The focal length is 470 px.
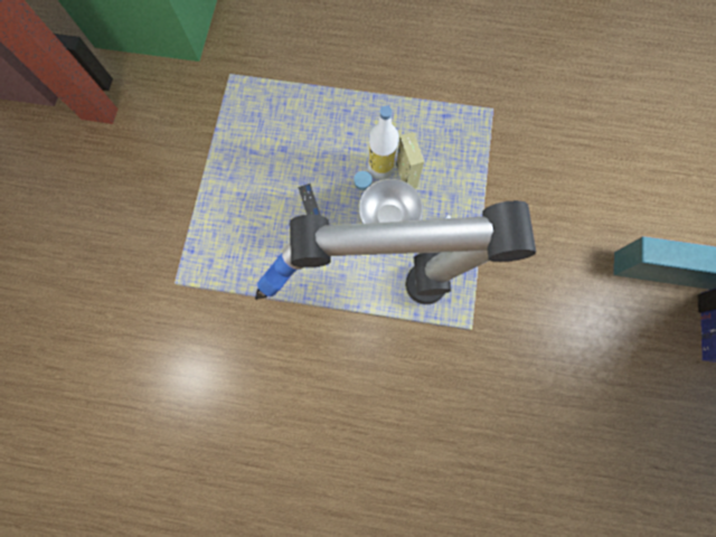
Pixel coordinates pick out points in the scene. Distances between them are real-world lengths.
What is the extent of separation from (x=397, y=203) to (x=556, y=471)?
1.446 m

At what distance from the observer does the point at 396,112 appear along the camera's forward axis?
1478 mm

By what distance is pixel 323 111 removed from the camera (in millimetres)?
1482

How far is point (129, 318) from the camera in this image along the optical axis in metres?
2.211

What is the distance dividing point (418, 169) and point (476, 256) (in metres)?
0.402

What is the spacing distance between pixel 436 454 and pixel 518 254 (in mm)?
1424

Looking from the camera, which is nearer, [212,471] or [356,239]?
[356,239]

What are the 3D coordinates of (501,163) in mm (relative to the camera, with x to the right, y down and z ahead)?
(735, -535, 2397)

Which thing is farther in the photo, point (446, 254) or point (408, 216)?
point (408, 216)

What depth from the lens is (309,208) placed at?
131.0 centimetres

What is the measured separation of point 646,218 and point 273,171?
6.229ft

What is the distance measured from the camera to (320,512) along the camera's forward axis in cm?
199.1

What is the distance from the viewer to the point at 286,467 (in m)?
2.039

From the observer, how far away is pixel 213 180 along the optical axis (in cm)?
142.4

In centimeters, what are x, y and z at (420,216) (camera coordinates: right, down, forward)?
(17.6, -14.7, 132.8)

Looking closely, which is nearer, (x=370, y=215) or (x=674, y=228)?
(x=370, y=215)

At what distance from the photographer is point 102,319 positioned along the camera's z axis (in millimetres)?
2211
